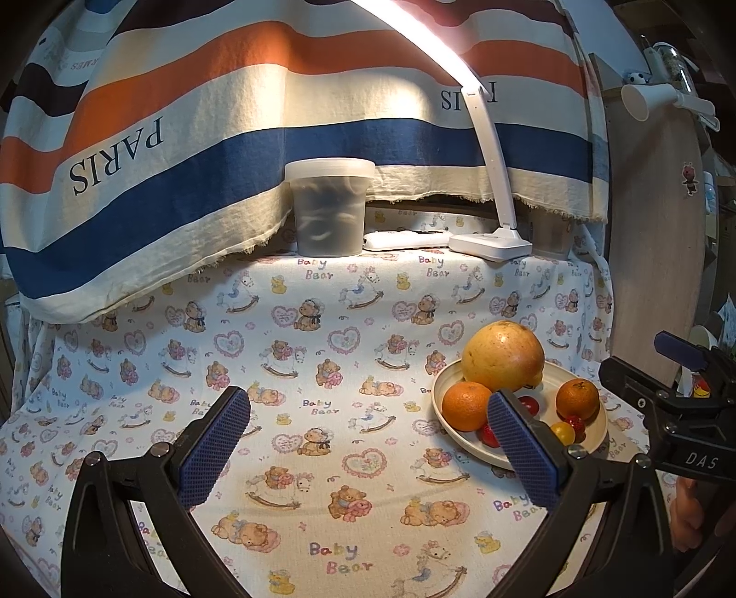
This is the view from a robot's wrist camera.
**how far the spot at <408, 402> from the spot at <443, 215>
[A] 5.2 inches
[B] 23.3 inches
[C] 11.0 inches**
C

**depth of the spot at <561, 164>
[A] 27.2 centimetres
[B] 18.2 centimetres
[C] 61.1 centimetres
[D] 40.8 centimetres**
A

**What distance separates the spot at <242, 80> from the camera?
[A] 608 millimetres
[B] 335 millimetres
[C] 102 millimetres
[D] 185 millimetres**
D

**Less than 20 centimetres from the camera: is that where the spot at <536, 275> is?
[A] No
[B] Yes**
A

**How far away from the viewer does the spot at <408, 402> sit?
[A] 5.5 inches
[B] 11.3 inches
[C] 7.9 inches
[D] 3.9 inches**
B

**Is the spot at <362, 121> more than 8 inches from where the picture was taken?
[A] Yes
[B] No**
A

